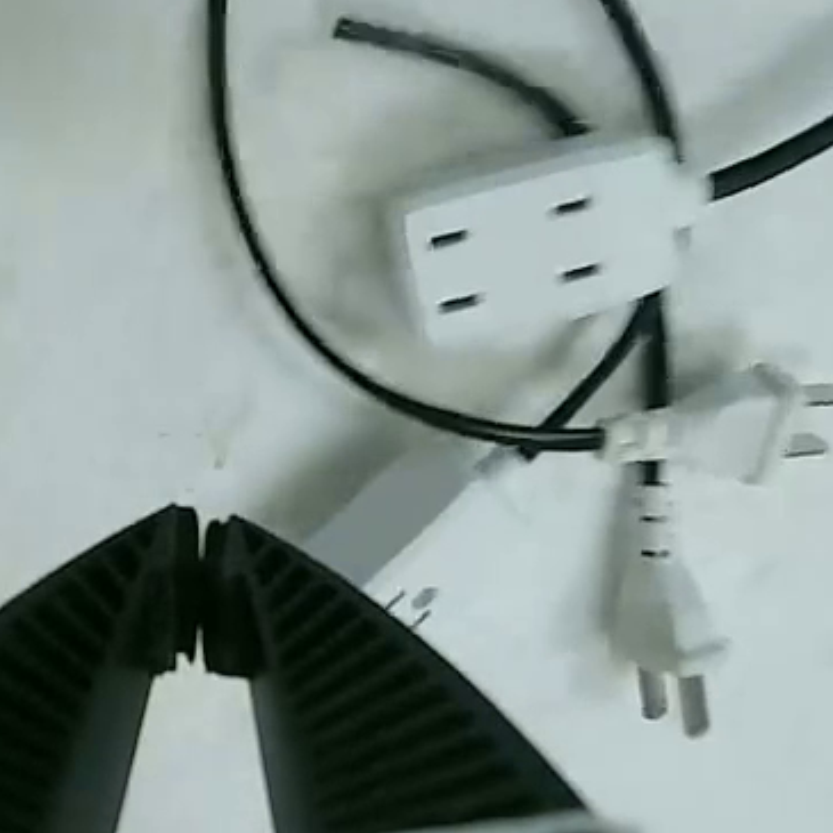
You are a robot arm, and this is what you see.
[request] Report the depth value at the white outlet block at <551, 243>. A rough figure will do.
[reply] The z-distance from the camera to the white outlet block at <551, 243> is 18 centimetres.
[request] real length of the white outlet block at <551, 243>? A rough figure will do.
[reply] The actual length of the white outlet block at <551, 243> is close to 6 centimetres.
[request] the white outlet block at <551, 243>, width
A rough figure will do.
[reply] A grasp on the white outlet block at <551, 243> requires a jaw opening of about 3 centimetres.
